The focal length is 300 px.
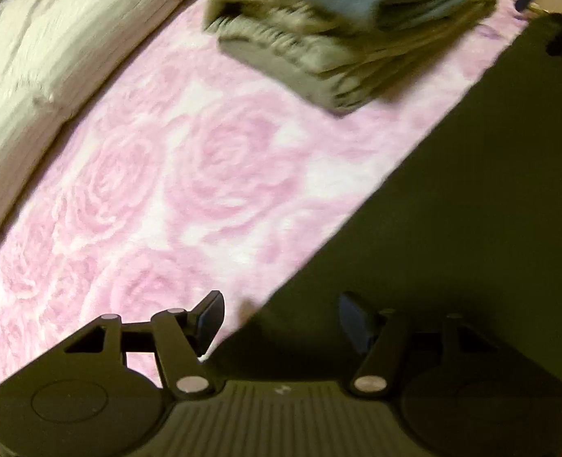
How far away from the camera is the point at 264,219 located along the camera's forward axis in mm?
188

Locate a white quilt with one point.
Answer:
[23, 65]

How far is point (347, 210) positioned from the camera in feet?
0.588

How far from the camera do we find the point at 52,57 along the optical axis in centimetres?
24.3

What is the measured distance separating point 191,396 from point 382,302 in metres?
0.113

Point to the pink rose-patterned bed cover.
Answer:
(190,176)

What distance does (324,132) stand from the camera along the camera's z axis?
0.671ft

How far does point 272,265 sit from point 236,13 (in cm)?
24.2

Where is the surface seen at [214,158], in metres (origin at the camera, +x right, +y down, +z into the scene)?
(-0.049, -0.052, 0.216)

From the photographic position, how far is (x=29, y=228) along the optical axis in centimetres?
23.6

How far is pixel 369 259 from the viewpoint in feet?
0.509

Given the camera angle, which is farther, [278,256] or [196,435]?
[278,256]

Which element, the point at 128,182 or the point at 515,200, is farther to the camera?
the point at 128,182

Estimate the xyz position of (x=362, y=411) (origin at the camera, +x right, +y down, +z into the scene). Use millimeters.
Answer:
(17, 38, 52)

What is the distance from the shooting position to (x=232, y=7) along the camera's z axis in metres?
0.239

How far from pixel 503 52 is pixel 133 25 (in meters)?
0.443

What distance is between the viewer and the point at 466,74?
0.644ft

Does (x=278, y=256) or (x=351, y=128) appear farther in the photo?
(x=351, y=128)

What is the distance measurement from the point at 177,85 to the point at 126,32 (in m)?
0.173
